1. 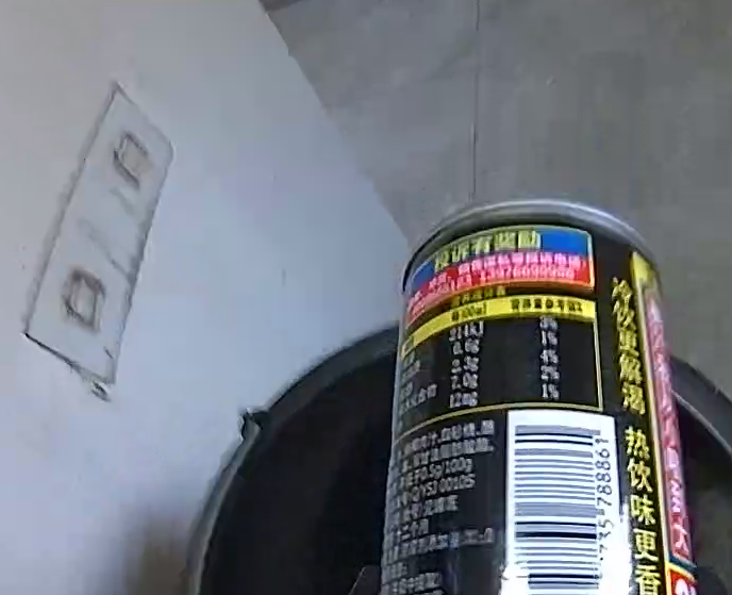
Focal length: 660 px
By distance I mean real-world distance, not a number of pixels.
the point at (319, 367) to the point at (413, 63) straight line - 131.9 centimetres
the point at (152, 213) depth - 45.9 centimetres
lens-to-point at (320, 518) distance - 31.2 centimetres
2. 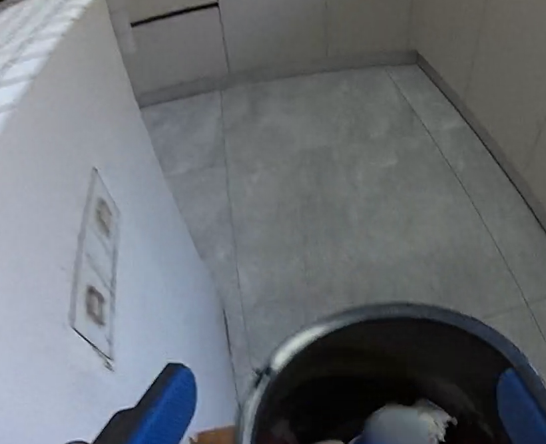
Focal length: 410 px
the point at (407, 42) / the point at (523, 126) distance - 85.0 centimetres
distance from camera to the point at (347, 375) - 37.2 centimetres
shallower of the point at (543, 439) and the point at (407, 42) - the point at (543, 439)
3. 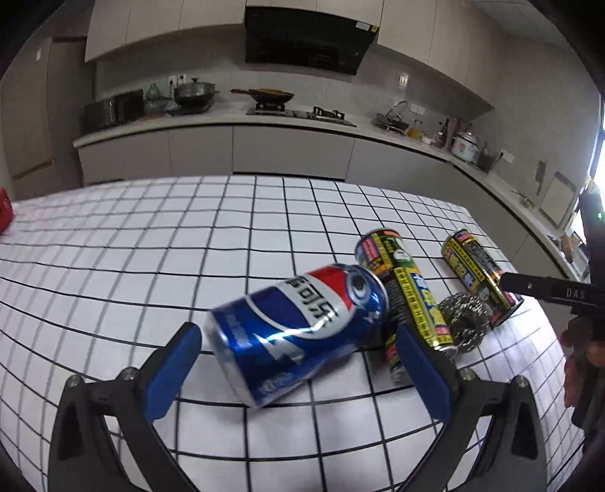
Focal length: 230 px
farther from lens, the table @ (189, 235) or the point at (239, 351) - the table @ (189, 235)
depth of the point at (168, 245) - 24.1 centimetres
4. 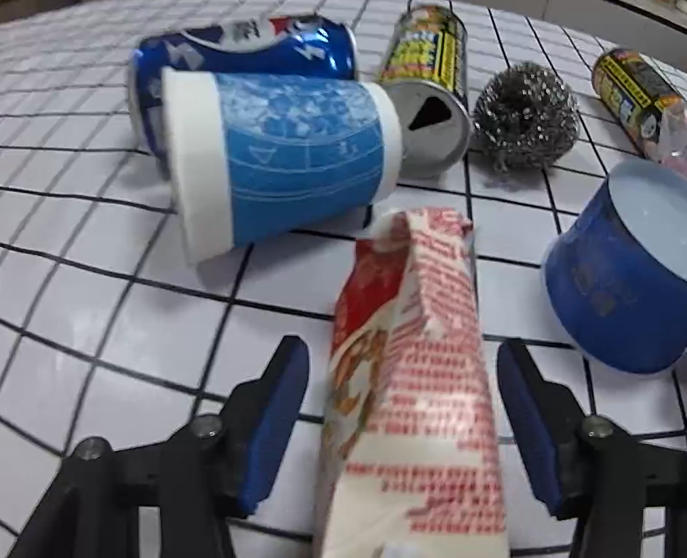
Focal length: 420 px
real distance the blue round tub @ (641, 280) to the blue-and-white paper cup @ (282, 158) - 12.6 centimetres
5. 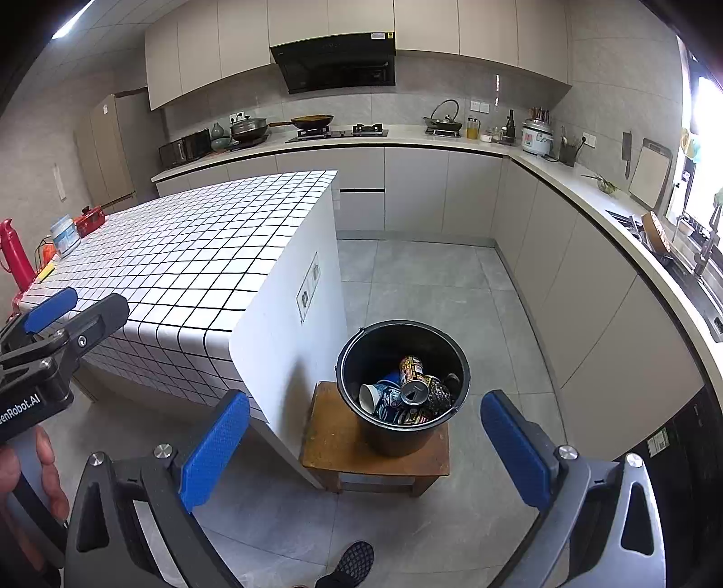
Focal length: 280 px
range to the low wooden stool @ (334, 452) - 61.3 centimetres
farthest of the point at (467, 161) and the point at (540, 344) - the point at (467, 161)
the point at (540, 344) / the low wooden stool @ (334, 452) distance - 125.2 centimetres
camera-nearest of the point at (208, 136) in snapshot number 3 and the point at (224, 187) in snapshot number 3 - the point at (224, 187) in snapshot number 3
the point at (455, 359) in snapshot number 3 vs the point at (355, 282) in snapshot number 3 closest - the point at (355, 282) in snapshot number 3
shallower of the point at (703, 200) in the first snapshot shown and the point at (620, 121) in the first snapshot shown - the point at (703, 200) in the first snapshot shown
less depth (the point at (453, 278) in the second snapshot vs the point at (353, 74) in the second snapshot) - the point at (453, 278) in the second snapshot
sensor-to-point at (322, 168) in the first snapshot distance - 74.3 centimetres
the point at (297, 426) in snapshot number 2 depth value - 37.6 centimetres
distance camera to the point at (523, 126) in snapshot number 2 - 110.5 centimetres
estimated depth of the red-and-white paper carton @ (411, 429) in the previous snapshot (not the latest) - 7.4 centimetres
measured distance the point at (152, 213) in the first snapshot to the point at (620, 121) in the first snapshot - 96.0 centimetres
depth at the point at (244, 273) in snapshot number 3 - 22.7 centimetres
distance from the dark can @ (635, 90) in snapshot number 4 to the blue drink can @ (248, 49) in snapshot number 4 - 24.9 centimetres
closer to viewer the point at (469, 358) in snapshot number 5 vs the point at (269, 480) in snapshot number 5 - the point at (269, 480) in snapshot number 5
